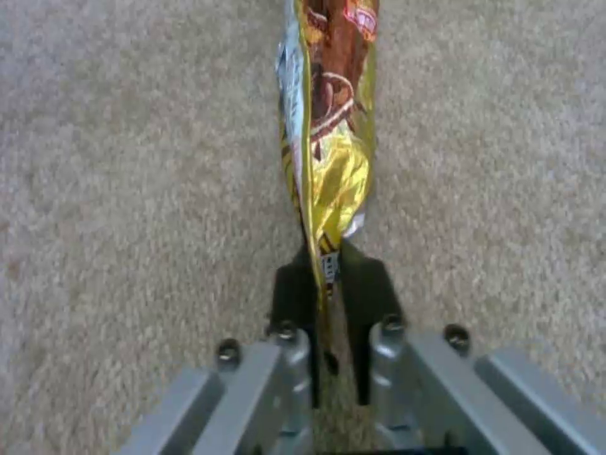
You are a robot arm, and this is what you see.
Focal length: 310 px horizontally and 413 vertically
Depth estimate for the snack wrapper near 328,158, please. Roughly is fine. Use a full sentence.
Seen from the camera, the snack wrapper near 328,158 lies at a depth of 5 inches.
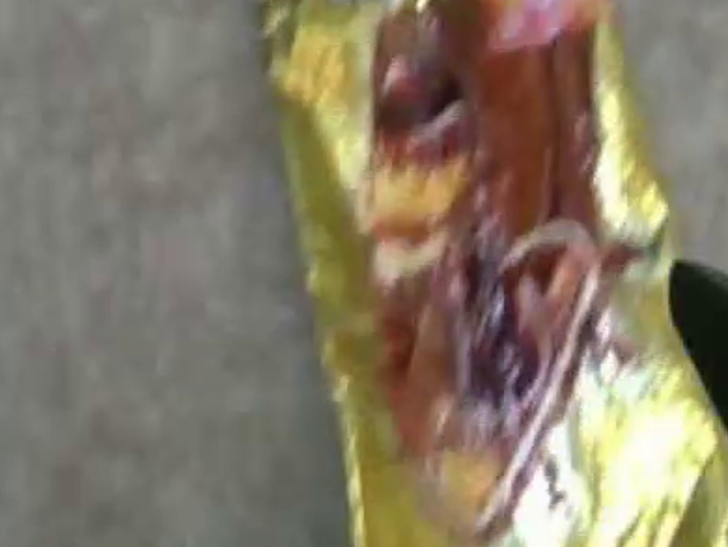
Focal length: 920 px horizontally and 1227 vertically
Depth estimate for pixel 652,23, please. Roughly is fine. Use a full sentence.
Seen from the camera, pixel 652,23 lies at a depth of 9 inches.
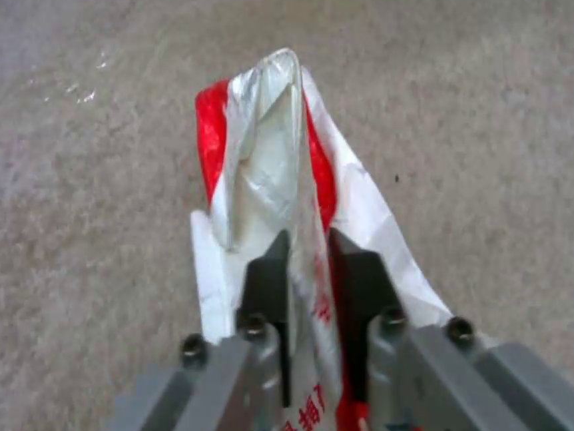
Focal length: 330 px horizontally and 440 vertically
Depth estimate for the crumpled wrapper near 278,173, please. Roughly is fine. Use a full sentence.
Seen from the camera, the crumpled wrapper near 278,173 lies at a depth of 5 inches.
